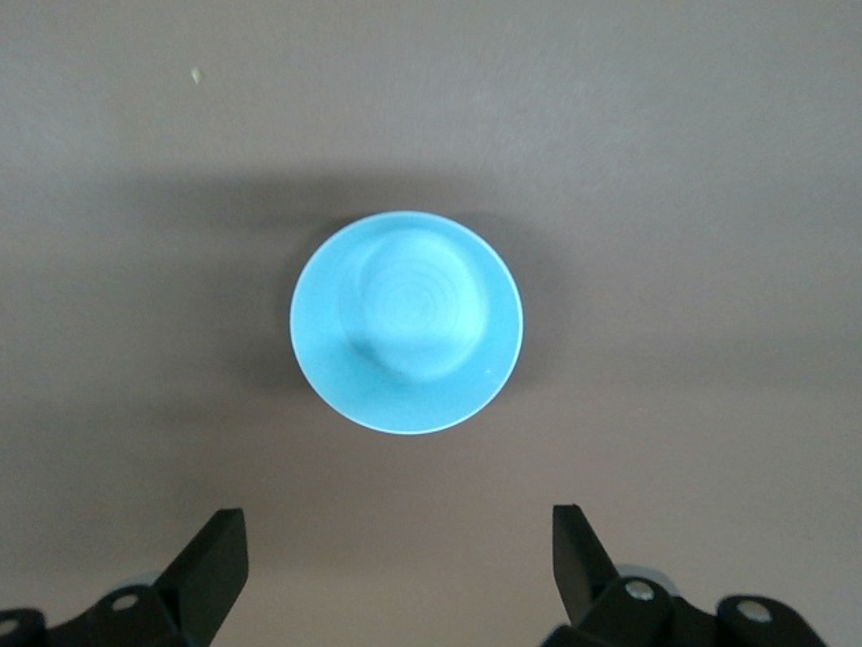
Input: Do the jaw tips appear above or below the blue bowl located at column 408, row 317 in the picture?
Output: below
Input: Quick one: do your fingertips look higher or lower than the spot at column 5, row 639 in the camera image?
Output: higher
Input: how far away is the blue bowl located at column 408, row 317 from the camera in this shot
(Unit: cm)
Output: 31.1 cm
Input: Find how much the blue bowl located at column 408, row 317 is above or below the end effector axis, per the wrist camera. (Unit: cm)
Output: 4.7 cm up
